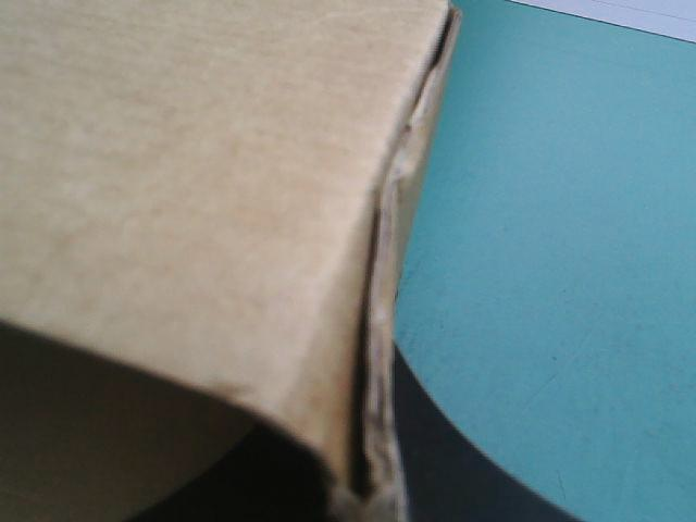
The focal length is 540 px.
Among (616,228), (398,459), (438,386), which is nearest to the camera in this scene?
(398,459)

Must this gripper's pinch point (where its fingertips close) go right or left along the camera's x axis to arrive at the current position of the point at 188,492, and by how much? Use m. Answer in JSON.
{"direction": "left", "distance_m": 0.020}

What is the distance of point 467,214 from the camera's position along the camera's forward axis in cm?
30.6

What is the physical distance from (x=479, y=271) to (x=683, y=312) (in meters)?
0.100

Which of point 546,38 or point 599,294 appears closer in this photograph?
point 599,294

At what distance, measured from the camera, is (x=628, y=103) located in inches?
14.40

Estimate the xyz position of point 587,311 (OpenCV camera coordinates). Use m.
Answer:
(0.120, 0.038, 0.268)

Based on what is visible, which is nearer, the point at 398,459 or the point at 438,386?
the point at 398,459

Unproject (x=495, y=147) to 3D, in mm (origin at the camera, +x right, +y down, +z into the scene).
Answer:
(93, -56, 338)

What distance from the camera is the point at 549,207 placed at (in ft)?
1.016

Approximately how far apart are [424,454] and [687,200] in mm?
306

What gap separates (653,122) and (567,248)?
0.428 ft

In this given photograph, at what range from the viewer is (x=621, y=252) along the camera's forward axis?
0.290m

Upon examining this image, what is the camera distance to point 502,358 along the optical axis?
0.829ft

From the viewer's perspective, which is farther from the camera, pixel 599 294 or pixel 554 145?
pixel 554 145

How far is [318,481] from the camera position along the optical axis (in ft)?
0.226

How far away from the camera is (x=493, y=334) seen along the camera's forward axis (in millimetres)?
260

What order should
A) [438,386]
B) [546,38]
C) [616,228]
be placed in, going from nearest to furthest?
1. [438,386]
2. [616,228]
3. [546,38]

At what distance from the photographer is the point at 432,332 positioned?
26.1cm

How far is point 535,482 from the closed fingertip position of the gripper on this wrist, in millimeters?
141

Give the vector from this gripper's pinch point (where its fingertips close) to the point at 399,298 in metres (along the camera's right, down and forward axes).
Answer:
(0.026, 0.000, 0.150)

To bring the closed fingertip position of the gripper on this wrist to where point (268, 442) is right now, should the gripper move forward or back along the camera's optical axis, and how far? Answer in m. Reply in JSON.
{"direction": "back", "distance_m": 0.044}

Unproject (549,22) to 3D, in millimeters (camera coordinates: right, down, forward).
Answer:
(158, -167, 423)

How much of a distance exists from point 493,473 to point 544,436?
0.182 meters

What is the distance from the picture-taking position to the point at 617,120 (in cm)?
35.6
